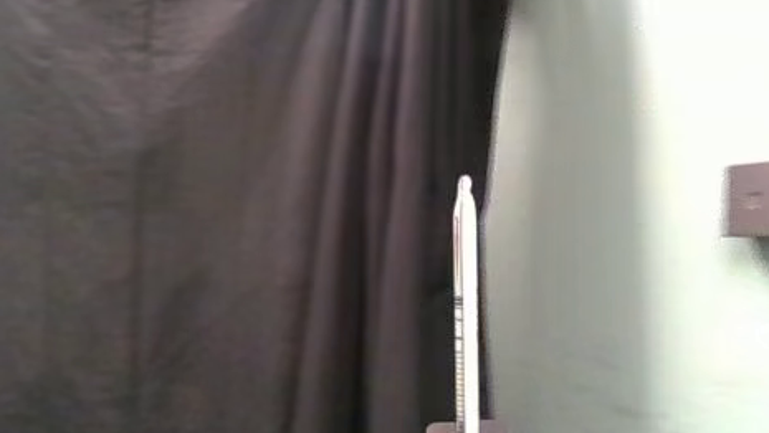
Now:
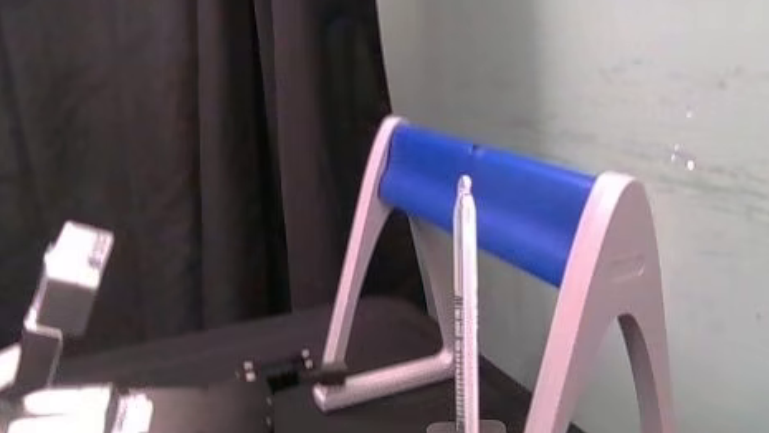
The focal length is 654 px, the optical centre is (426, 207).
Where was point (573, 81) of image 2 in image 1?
[683, 383]
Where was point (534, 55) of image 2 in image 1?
[642, 346]
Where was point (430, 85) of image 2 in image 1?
[531, 347]
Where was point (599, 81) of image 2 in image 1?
[713, 391]
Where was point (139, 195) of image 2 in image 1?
out of view
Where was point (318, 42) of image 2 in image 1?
[424, 315]
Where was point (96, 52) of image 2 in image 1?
[218, 292]
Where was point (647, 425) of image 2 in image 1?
out of view
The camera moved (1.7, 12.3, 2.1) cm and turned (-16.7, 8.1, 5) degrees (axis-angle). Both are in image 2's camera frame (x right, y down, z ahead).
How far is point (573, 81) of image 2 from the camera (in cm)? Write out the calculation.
In image 1: (683, 383)
Lens distortion: small
Corrected for the turn = (683, 383) rotated by (16.7, -8.1, -5) degrees = (580, 168)
Disparity in y = 168 - 81 = 87 px
Pixels from centre = 168 - 207 = -39 px
Depth = (focal length * move down - pixels from centre * move ahead) / disparity = (654 * 12.3 - (-39) * 2.1) / 87 = (8044.2 - (-81.9)) / 87 = 8126.1 / 87 = 93.4 cm
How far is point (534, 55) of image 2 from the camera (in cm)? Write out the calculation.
In image 1: (642, 346)
Lens distortion: small
Corrected for the turn = (642, 346) rotated by (16.7, -8.1, -5) degrees = (543, 137)
Disparity in y = 137 - 55 = 82 px
Pixels from centre = 137 - 207 = -70 px
Depth = (focal length * move down - pixels from centre * move ahead) / disparity = (654 * 12.3 - (-70) * 2.1) / 82 = (8044.2 - (-147)) / 82 = 8191.2 / 82 = 99.9 cm
